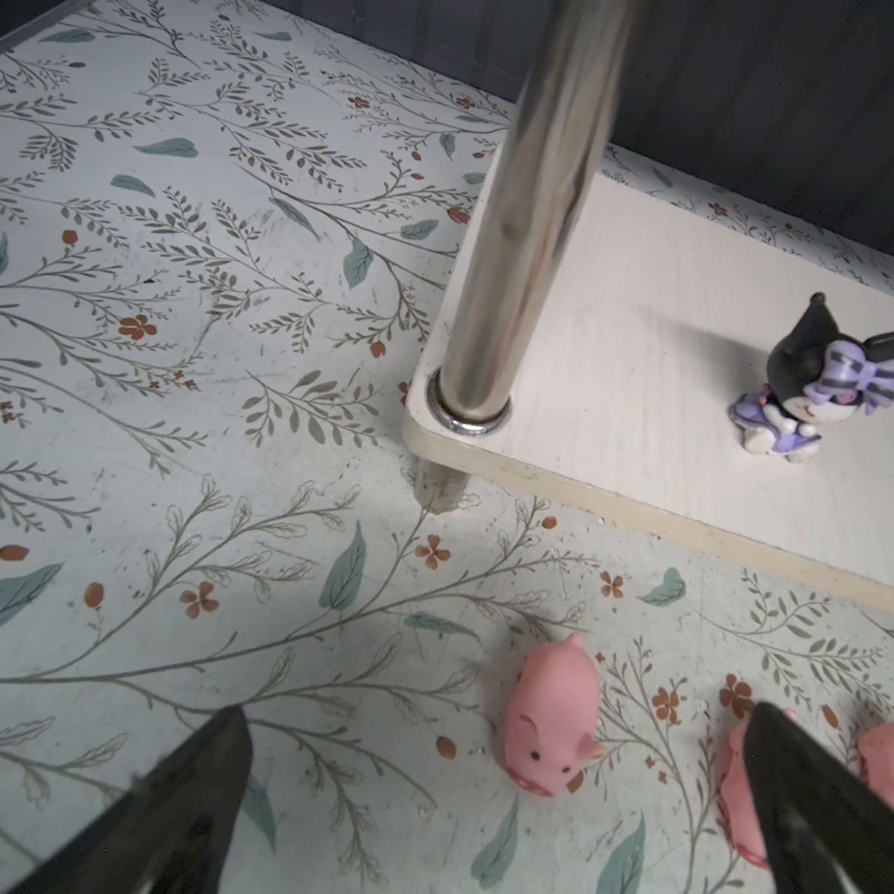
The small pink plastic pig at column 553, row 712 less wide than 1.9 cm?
no
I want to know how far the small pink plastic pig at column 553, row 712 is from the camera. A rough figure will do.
approximately 17 cm
